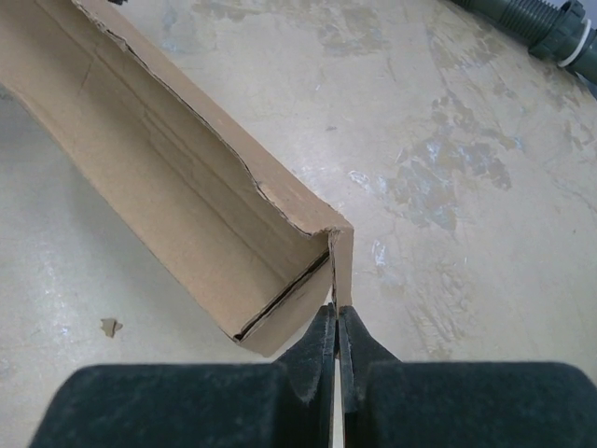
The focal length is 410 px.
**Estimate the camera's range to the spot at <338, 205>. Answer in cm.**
Close to 38 cm.

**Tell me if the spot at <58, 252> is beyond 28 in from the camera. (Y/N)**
N

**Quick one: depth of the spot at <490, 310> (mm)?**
Its depth is about 350 mm.

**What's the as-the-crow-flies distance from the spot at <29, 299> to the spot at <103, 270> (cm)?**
They're about 6 cm apart.

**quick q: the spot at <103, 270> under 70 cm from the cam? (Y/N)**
Y

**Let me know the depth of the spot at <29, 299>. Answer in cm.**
That's 34 cm.

